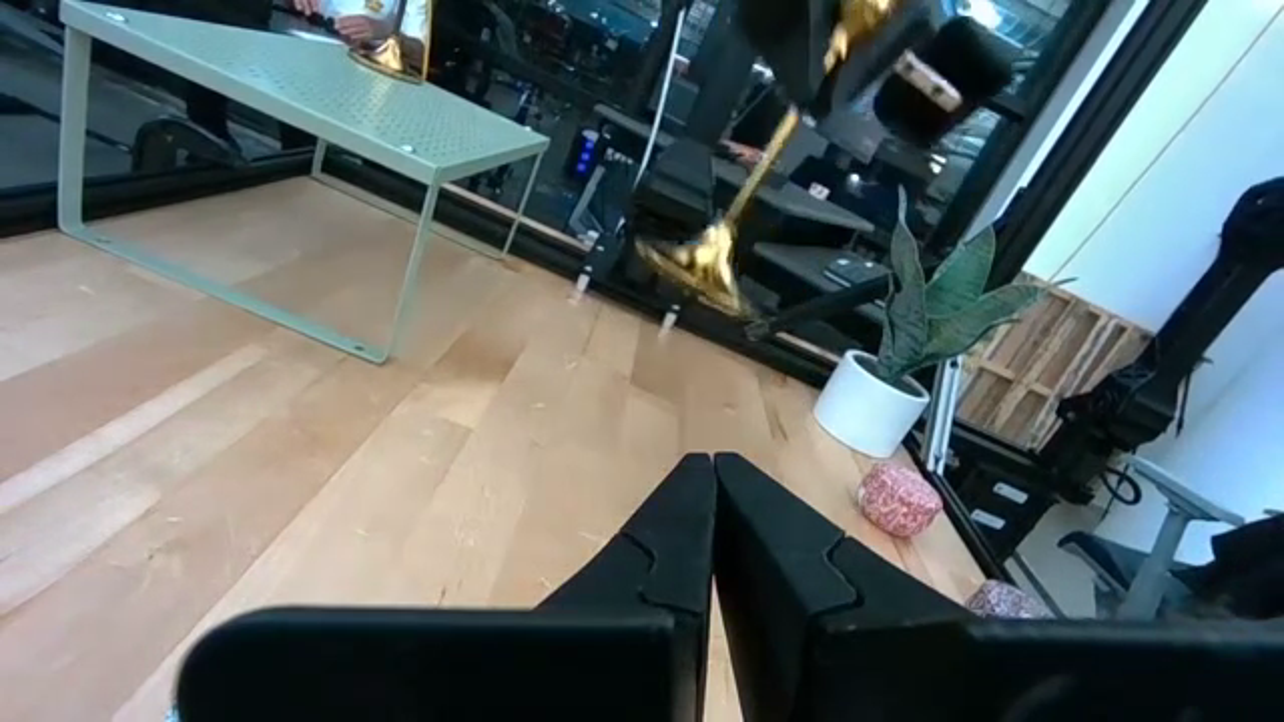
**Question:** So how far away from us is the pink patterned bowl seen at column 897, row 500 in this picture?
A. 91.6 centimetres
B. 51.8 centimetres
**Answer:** B

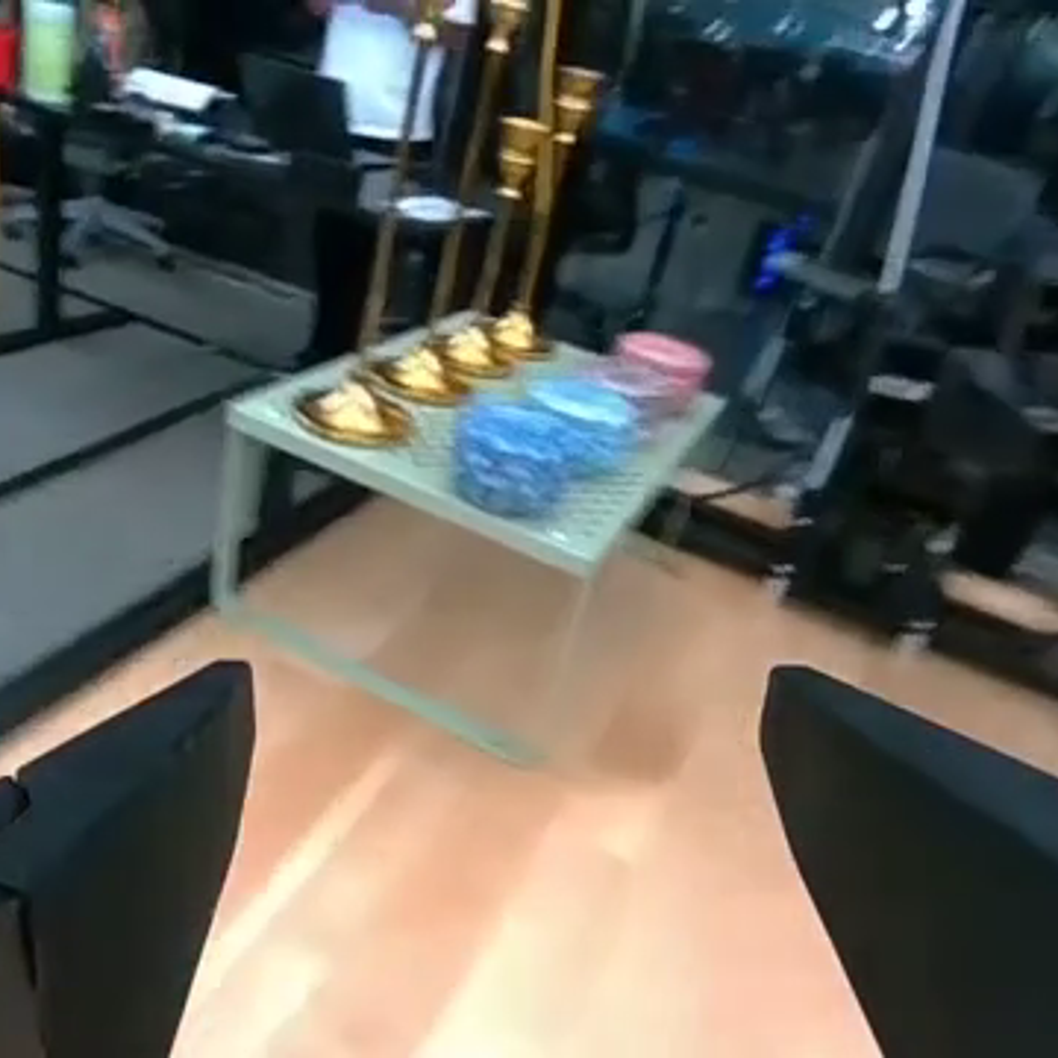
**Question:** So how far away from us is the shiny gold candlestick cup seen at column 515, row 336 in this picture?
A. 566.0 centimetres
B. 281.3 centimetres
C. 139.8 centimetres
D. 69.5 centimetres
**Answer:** D

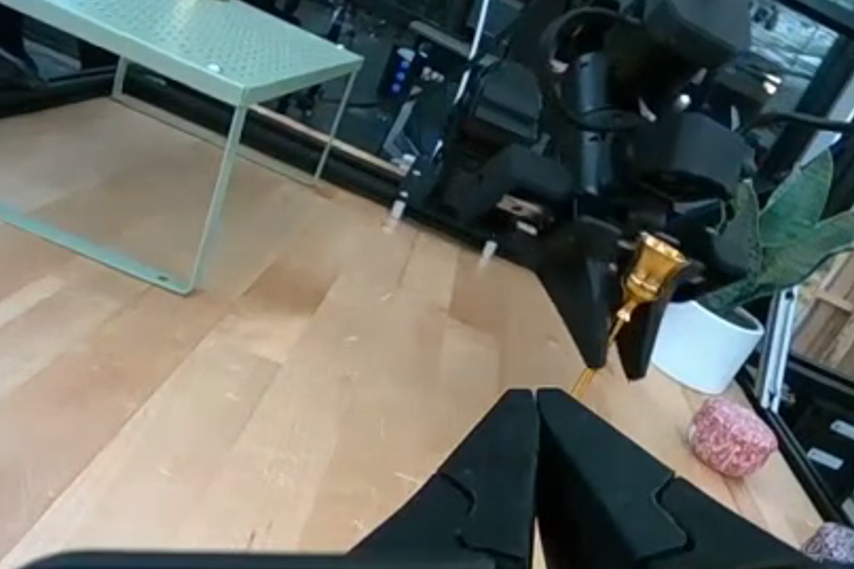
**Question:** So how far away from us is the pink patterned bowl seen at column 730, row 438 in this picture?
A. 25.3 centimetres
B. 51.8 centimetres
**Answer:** B

